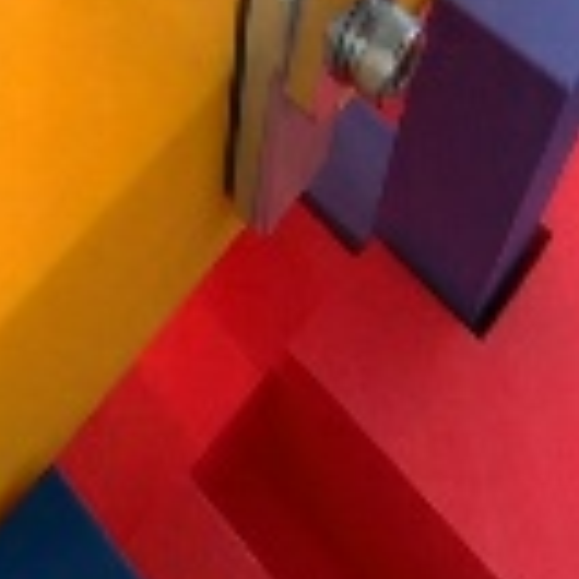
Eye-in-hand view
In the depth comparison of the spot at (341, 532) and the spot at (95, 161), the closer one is the spot at (95, 161).
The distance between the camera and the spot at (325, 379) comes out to 20.1 cm.
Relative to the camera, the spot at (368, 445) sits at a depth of 19.9 cm.
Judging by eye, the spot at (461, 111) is 18.7 cm from the camera.
